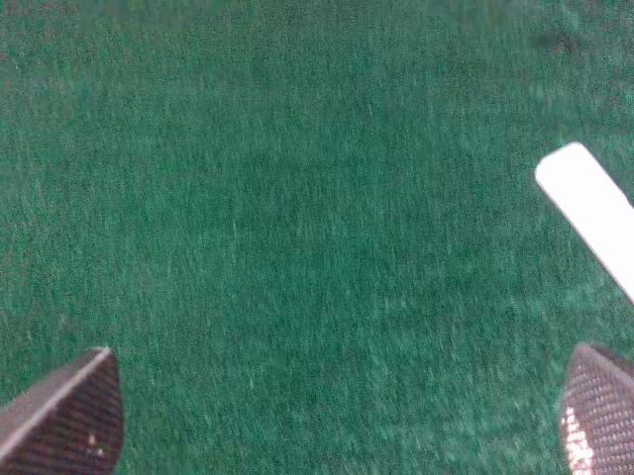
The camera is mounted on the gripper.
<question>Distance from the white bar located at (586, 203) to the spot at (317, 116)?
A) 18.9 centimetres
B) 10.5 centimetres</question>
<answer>A</answer>
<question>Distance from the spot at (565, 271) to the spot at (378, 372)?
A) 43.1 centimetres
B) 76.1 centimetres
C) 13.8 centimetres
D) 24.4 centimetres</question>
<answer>C</answer>
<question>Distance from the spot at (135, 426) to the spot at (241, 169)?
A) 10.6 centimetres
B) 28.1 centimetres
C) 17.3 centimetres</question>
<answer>C</answer>
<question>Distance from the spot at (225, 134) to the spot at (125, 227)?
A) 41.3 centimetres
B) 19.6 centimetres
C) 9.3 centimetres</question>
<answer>C</answer>
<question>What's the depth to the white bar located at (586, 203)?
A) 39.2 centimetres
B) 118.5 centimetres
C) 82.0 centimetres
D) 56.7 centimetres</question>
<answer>A</answer>
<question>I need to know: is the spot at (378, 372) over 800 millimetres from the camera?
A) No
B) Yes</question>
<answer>A</answer>
